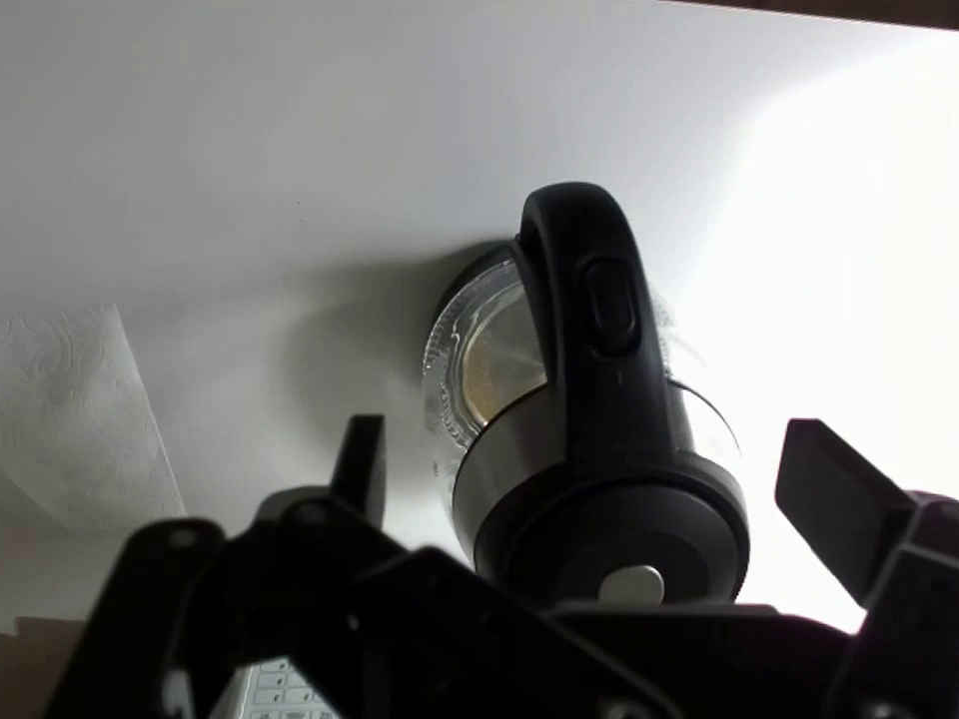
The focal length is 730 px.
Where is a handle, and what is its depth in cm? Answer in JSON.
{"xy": [575, 251], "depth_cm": 28.3}
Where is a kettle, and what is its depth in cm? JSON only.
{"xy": [583, 445], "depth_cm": 26.0}
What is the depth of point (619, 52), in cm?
41.0
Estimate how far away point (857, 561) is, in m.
0.13
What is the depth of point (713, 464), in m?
0.28
